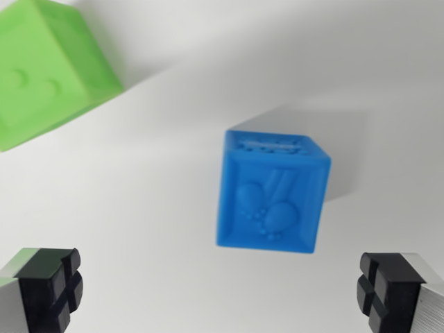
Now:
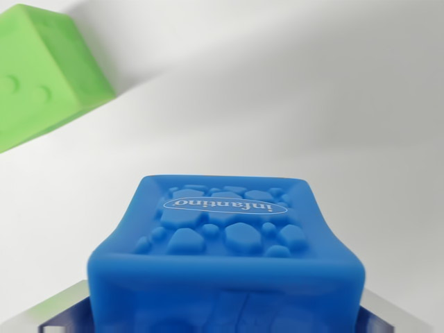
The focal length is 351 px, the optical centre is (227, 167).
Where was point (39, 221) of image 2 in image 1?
[45, 217]
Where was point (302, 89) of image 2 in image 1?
[312, 82]
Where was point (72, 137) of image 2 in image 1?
[79, 132]
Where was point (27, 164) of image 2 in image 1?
[33, 159]
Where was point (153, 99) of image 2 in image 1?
[161, 93]
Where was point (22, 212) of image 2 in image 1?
[29, 208]
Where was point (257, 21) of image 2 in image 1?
[267, 13]
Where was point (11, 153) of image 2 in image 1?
[17, 149]
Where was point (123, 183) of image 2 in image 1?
[131, 178]
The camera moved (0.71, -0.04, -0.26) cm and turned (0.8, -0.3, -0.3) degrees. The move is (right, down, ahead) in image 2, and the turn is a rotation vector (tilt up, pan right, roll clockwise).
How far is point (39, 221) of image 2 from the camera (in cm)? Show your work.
Same point in image 1: (45, 217)
Lens distortion: small
Corrected for the turn = (45, 217) rotated by (-0.8, 0.3, 0.3) degrees = (47, 221)
Disparity in x = 47 - 39 = 8 px, too small to triangulate
Depth by eye ≈ 24.9 cm
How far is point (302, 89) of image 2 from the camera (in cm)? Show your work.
Same point in image 1: (312, 82)
Lens distortion: small
Corrected for the turn = (312, 82) rotated by (-0.8, 0.3, 0.3) degrees = (314, 88)
Disparity in x = 314 - 302 = 12 px
Pixels from centre = 314 - 227 = 87 px
Depth = (focal length · move right - pixels from centre · move ahead) / disparity = (351 · 0.71 - 87 · (-0.26)) / 12 = (249.21 - (-22.62)) / 12 = 271.83 / 12 = 22.7 cm
